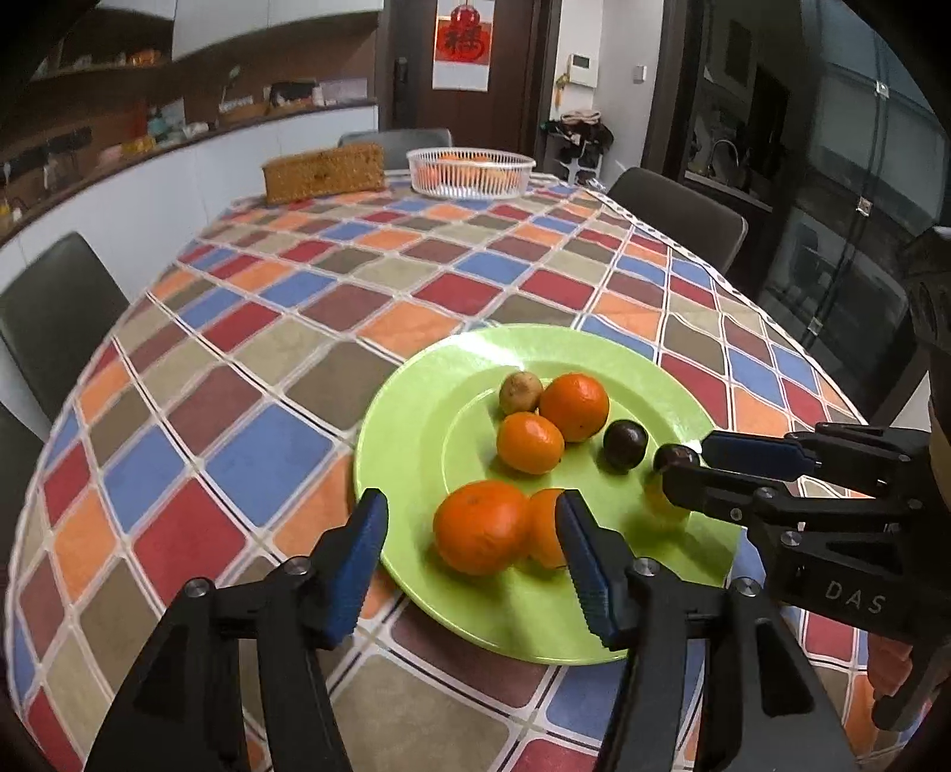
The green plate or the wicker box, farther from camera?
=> the wicker box
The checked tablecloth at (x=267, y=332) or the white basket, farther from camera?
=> the white basket
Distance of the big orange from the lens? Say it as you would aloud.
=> one hundred twenty-nine millimetres
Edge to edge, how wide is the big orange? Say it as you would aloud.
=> thirty-seven millimetres
